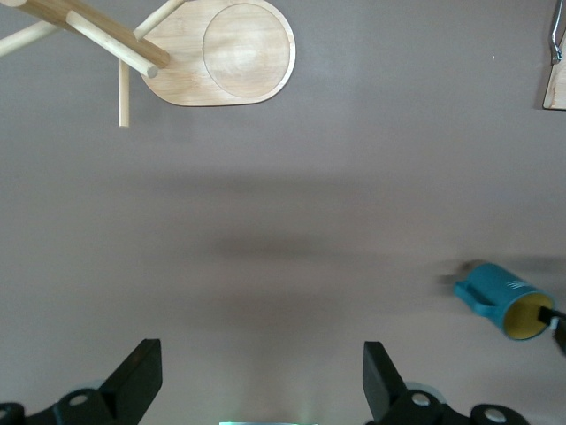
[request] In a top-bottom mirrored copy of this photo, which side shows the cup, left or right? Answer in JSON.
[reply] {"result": "right"}
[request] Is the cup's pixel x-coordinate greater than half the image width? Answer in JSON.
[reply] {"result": "yes"}
